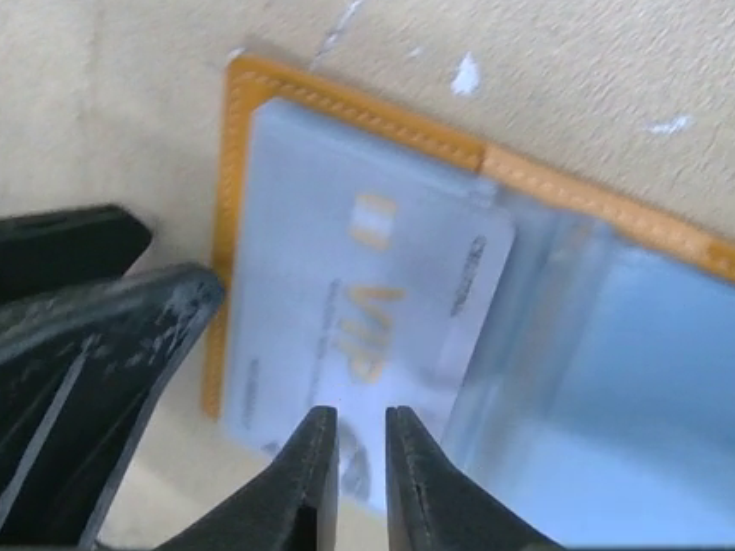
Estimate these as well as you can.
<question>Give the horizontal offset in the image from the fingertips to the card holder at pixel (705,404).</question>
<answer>Right by 6 cm</answer>
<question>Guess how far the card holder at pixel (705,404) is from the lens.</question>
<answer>13 cm</answer>
